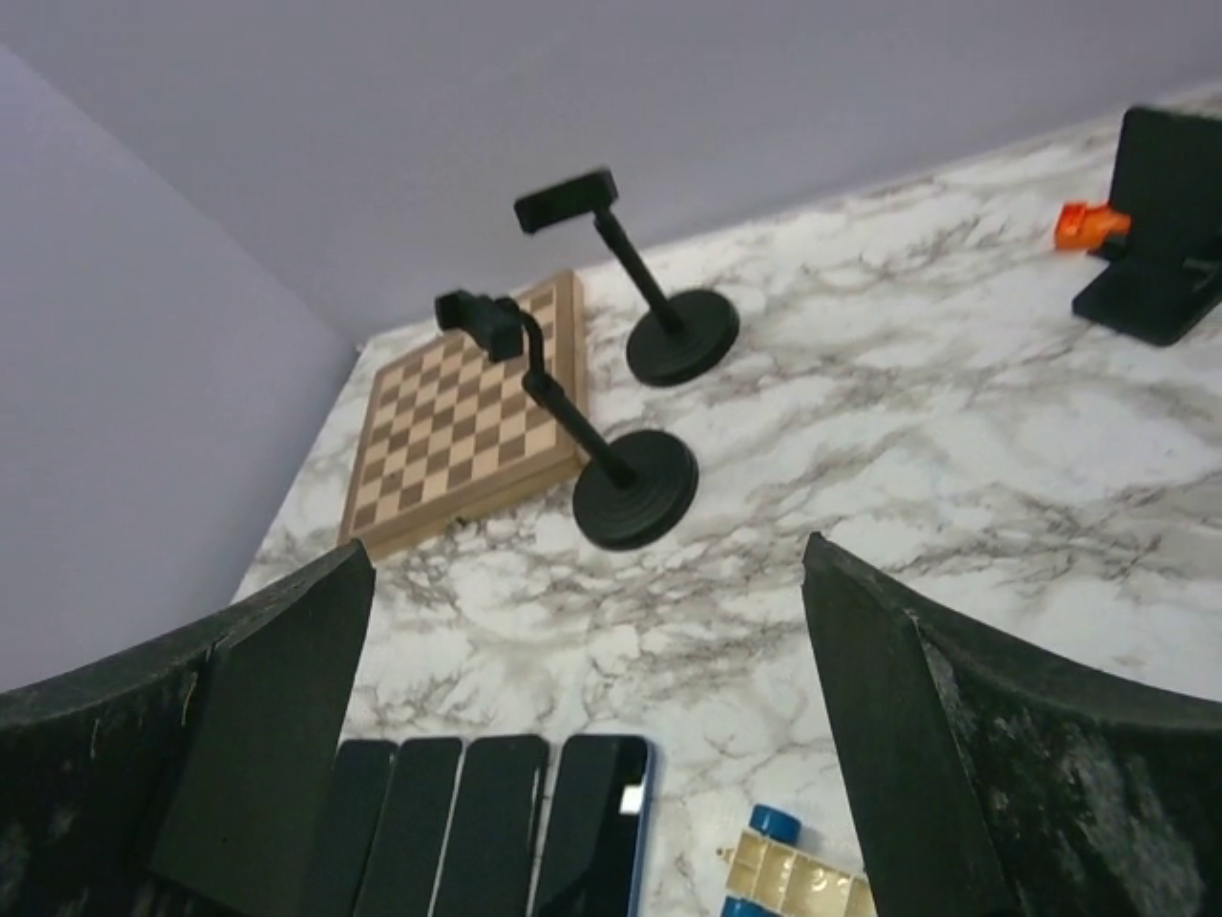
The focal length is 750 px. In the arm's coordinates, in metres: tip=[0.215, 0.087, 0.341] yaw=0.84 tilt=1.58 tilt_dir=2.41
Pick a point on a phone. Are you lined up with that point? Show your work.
Phone: at (592, 864)
Spot straight below the gripper: (935, 878)
Gap right in the image ~ -0.195 m
Gap up in the image ~ 0.028 m
Image right, in the arm's axes = (cos(yaw), sin(yaw)) = (cos(0.84), sin(0.84)) = (0.667, 0.745)
Image up, in the arm's axes = (-sin(yaw), cos(yaw)) = (-0.745, 0.667)
Move = gap right * image right + gap up * image up = -0.195 * (0.667, 0.745) + 0.028 * (-0.745, 0.667) = (-0.151, -0.127) m
New position = tip + move = (0.215, 0.087) + (-0.151, -0.127) = (0.064, -0.040) m
Distance to move = sqrt((-0.151)**2 + (-0.127)**2) = 0.197 m
Lined up (within 0.02 m)? 0.197 >= 0.02, so no
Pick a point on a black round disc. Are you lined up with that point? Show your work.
Black round disc: at (631, 516)
Spot straight below the gripper: (935, 878)
Gap right in the image ~ -0.158 m
Gap up in the image ~ 0.271 m
Image right, in the arm's axes = (cos(yaw), sin(yaw)) = (cos(0.84), sin(0.84)) = (0.667, 0.745)
Image up, in the arm's axes = (-sin(yaw), cos(yaw)) = (-0.745, 0.667)
Move = gap right * image right + gap up * image up = -0.158 * (0.667, 0.745) + 0.271 * (-0.745, 0.667) = (-0.307, 0.063) m
New position = tip + move = (0.215, 0.087) + (-0.307, 0.063) = (-0.092, 0.150) m
Distance to move = sqrt((-0.307)**2 + 0.063**2) = 0.313 m
Lined up (within 0.02 m)? 0.313 >= 0.02, so no
